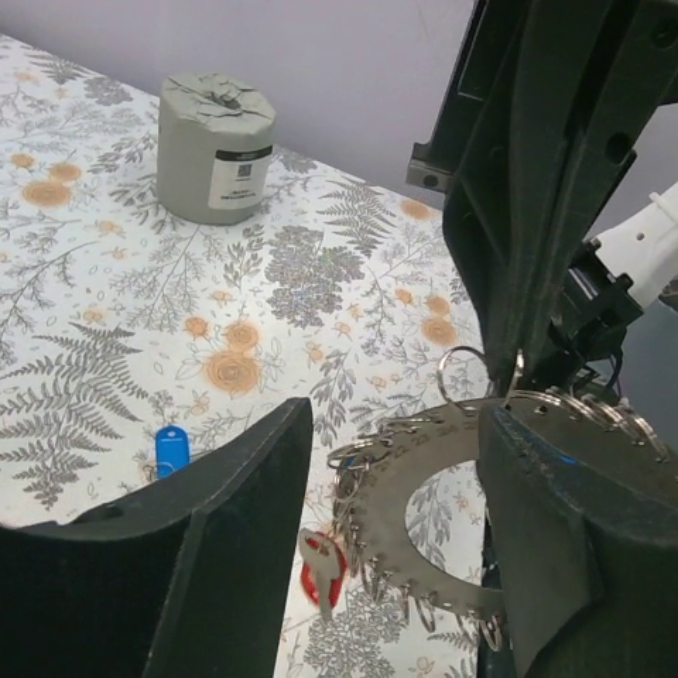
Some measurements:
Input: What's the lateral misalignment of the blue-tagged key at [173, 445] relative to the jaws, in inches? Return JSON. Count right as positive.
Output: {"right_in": -6.4}
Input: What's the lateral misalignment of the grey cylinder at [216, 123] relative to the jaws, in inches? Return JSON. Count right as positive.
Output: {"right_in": -6.5}
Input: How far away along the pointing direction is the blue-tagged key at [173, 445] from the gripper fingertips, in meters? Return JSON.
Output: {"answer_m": 0.115}
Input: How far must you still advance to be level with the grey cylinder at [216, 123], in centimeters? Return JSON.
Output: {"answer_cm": 39.0}
